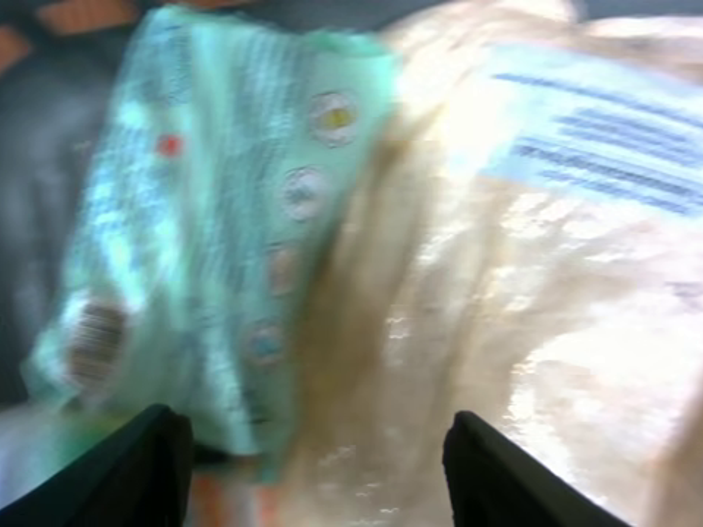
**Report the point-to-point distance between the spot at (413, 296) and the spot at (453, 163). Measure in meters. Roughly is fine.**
0.04 m

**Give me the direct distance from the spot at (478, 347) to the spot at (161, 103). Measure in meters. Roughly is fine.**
0.10 m

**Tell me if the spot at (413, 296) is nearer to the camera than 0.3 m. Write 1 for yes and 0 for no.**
1

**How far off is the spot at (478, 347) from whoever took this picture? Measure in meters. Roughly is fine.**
0.12 m

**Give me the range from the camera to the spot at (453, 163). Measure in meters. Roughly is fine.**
0.12 m

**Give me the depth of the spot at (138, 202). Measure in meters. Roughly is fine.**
0.12 m

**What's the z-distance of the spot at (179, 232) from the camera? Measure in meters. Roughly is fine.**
0.12 m

